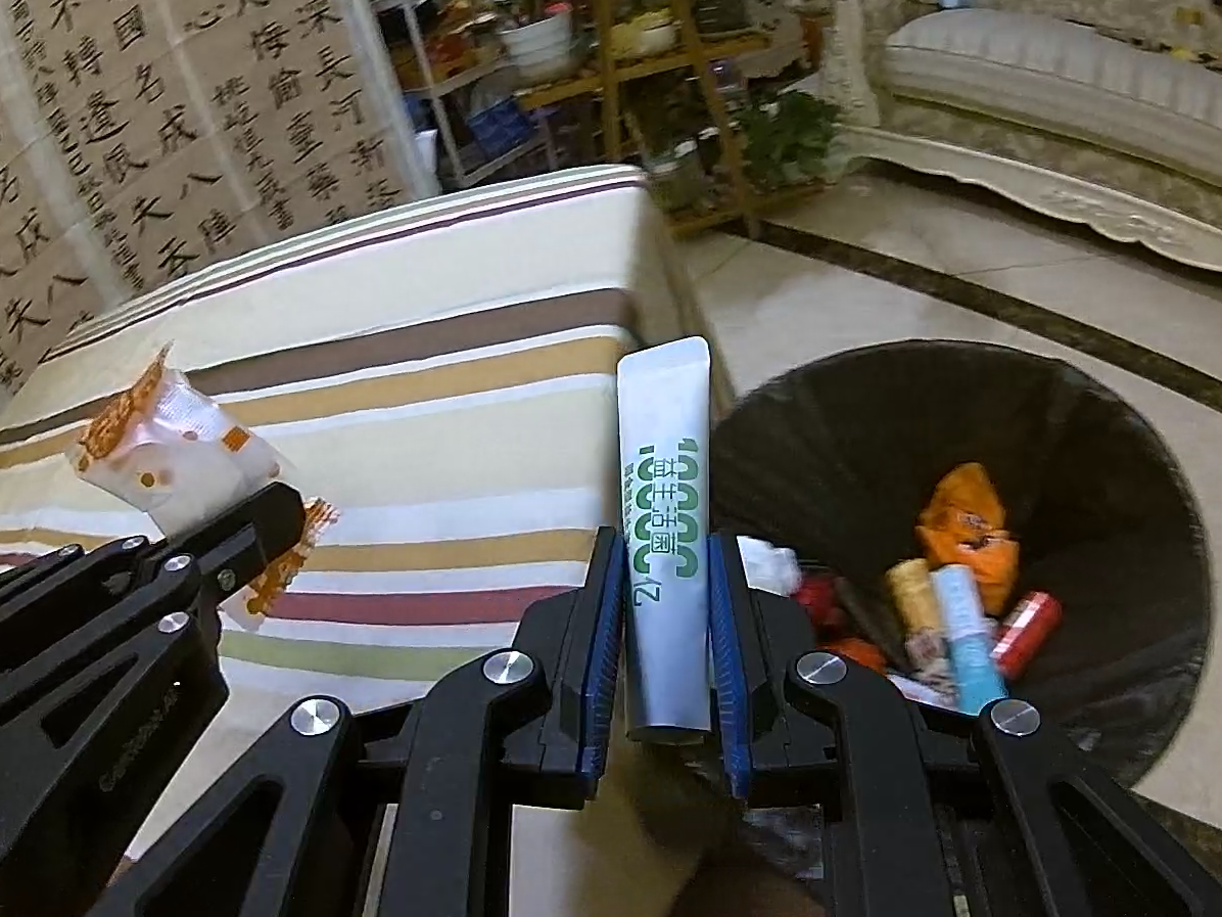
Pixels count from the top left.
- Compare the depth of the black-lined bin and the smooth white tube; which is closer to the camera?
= smooth white tube
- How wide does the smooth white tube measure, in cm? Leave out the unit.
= 1.6
